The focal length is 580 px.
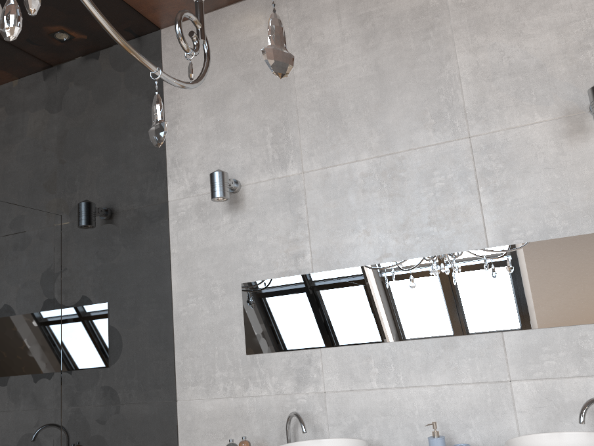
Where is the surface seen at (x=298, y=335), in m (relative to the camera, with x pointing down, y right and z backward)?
(0.57, 0.01, -2.96)

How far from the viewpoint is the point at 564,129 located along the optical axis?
2638mm

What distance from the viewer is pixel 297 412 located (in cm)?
291

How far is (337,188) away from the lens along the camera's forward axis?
3021 mm

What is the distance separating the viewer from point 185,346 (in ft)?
10.6

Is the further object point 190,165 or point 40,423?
point 190,165

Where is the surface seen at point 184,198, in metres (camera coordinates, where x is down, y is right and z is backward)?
(-0.15, -0.65, -3.39)

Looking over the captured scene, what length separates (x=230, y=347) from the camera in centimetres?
311

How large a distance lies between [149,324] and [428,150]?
5.56 ft

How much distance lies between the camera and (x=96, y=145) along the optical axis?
292 centimetres

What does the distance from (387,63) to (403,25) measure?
0.70 ft

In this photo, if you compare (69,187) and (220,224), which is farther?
(220,224)

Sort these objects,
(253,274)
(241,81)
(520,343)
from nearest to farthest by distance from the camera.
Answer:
(520,343) → (253,274) → (241,81)

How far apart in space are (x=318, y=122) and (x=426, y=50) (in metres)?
0.66

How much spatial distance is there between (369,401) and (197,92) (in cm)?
200

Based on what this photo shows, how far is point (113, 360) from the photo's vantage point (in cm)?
278

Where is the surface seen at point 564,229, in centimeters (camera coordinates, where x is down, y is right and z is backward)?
(3, 117, -257)

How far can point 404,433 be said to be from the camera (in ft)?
8.83

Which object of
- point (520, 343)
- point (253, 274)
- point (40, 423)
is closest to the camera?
point (40, 423)

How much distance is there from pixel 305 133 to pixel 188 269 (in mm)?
1013

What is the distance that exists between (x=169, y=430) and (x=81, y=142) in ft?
5.13

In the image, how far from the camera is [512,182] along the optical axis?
2688mm

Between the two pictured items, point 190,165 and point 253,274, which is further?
point 190,165
